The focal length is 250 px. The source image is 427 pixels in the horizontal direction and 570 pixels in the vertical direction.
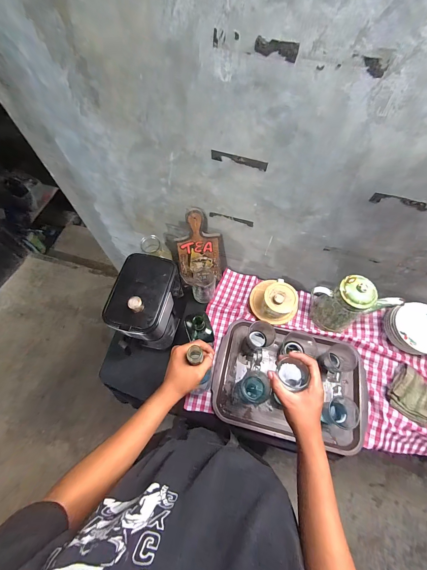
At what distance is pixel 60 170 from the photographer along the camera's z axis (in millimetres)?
716

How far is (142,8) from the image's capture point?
1.172ft

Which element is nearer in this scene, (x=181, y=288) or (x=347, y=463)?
(x=181, y=288)

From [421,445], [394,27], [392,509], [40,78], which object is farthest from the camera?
[392,509]

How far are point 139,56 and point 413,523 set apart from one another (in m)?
2.037

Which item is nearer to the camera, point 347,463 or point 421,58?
point 421,58

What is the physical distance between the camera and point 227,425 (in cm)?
69.3

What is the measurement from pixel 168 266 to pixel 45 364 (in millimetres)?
1315

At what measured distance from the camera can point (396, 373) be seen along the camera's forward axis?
2.357 feet

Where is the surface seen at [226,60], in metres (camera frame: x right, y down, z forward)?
(0.020, -0.345, 0.380)

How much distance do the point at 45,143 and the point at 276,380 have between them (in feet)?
2.648

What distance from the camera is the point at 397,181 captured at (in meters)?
0.468

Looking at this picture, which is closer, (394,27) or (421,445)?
(394,27)

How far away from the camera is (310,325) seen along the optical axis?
0.819 meters

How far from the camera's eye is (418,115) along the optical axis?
0.367 m

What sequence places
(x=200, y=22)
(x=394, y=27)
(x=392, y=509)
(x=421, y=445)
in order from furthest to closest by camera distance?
(x=392, y=509), (x=421, y=445), (x=200, y=22), (x=394, y=27)

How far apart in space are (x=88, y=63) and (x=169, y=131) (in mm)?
169

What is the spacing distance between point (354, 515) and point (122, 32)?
73.92 inches

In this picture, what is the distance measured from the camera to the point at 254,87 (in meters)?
0.400

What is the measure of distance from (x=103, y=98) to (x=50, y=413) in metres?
1.527

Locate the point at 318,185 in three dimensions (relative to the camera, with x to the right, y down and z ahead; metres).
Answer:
(0.219, -0.208, 0.517)

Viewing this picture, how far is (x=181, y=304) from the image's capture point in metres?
0.819

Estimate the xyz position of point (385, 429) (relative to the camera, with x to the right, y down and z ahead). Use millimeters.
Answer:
(469, 392, 672)
